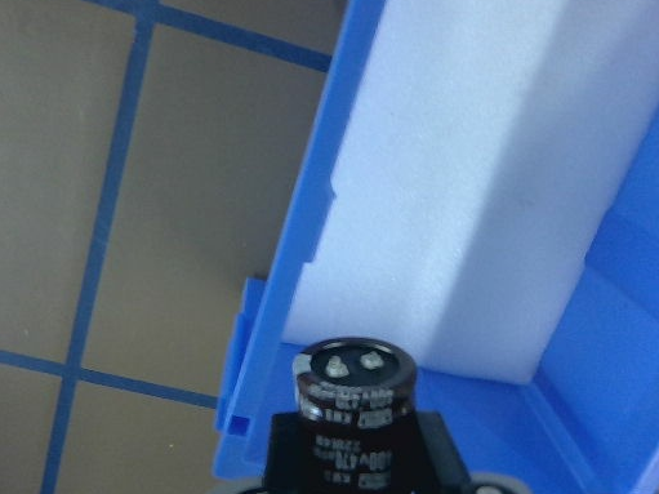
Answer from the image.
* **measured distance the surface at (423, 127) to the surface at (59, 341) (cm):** 26.8
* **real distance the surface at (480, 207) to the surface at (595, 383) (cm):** 12.2
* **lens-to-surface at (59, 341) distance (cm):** 38.6
